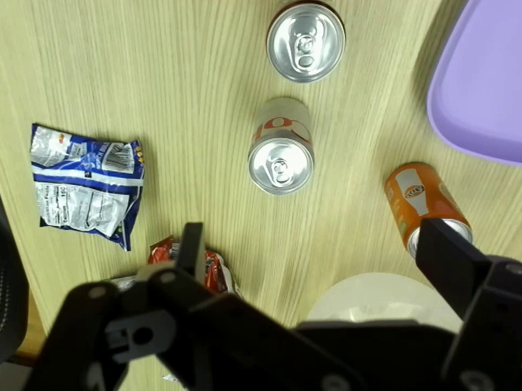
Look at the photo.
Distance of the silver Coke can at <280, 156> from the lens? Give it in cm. About 32 cm
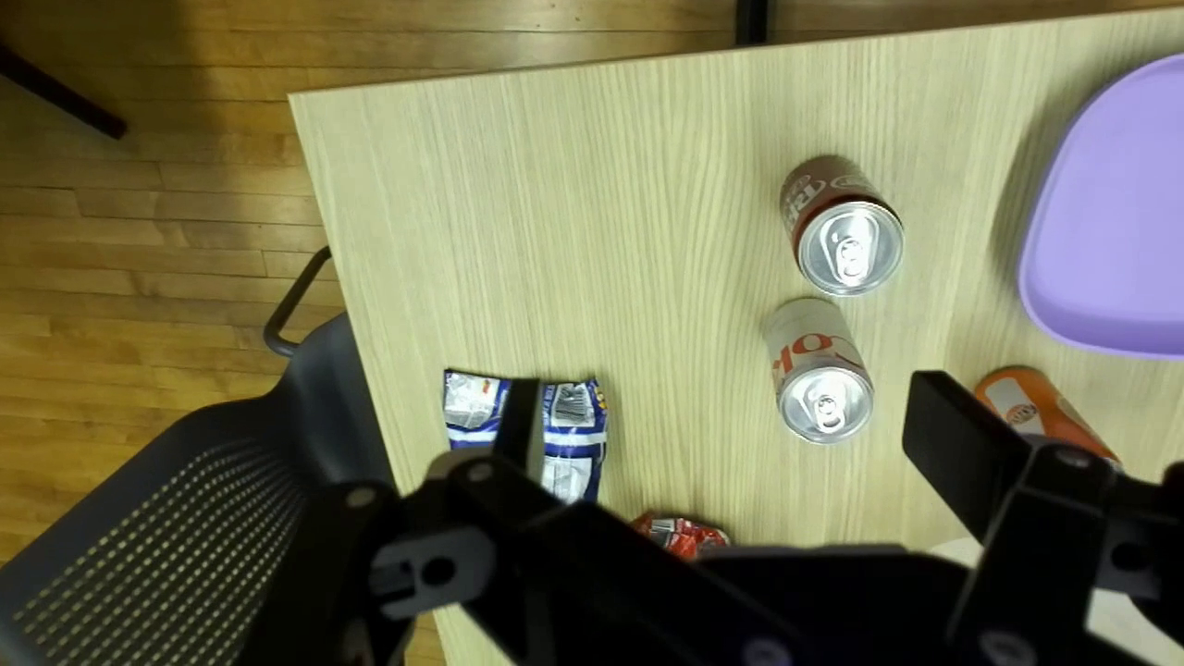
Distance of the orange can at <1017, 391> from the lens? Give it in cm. About 46 cm
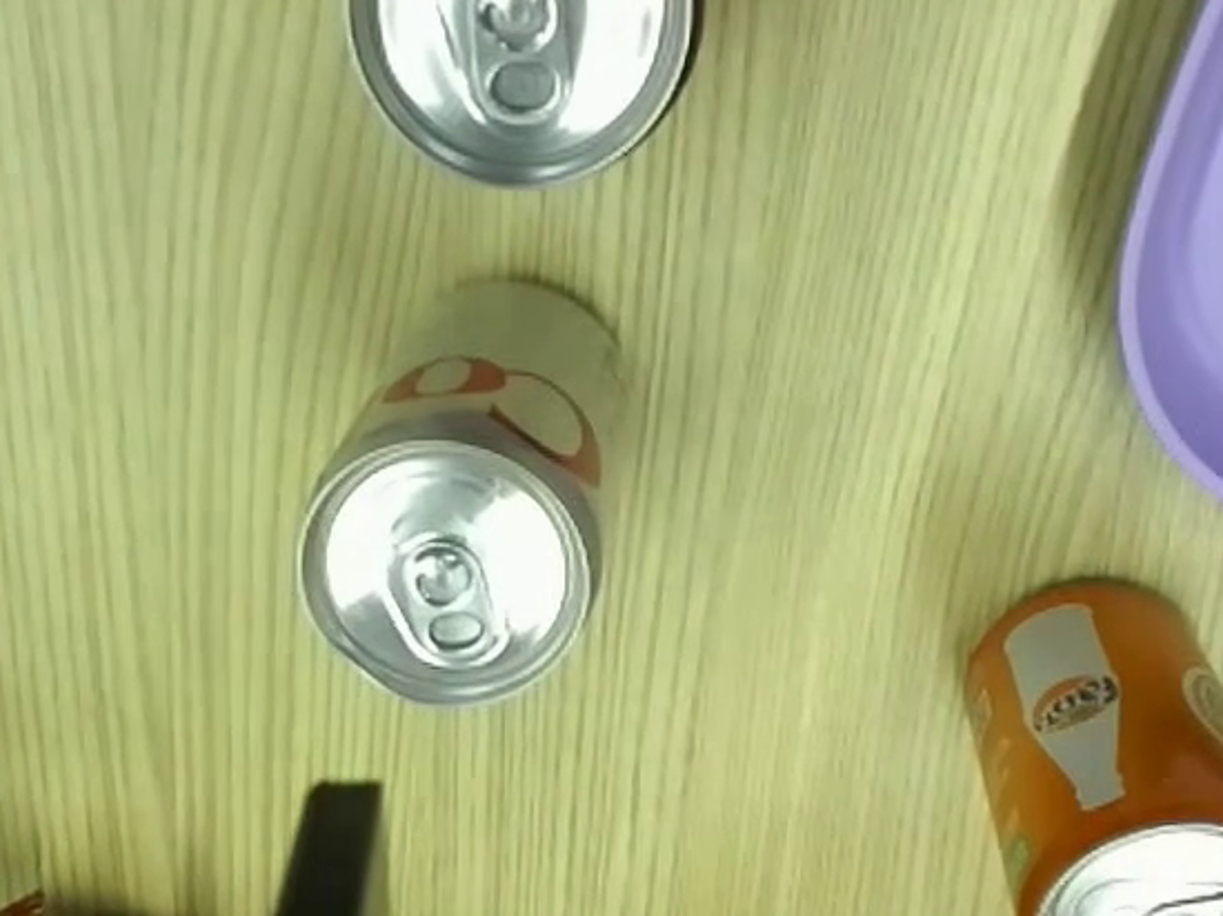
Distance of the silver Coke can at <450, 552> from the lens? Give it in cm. About 29 cm
